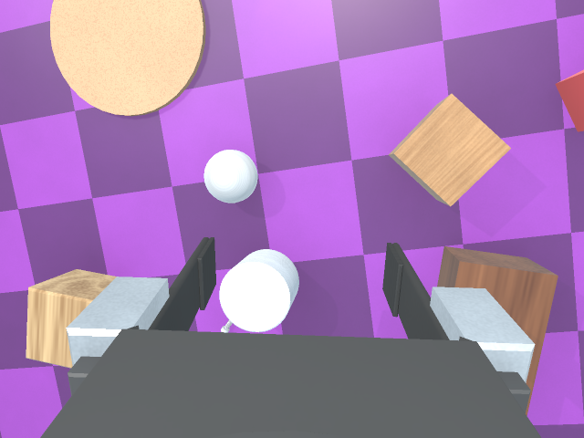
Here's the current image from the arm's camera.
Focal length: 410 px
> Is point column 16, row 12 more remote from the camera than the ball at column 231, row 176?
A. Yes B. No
A.
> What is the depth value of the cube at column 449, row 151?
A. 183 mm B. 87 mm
A.
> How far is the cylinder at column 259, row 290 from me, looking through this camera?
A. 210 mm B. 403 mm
A.
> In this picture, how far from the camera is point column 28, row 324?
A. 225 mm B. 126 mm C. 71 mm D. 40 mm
A.
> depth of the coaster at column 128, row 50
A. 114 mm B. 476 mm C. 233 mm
C.
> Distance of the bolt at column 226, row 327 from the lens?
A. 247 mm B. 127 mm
A.
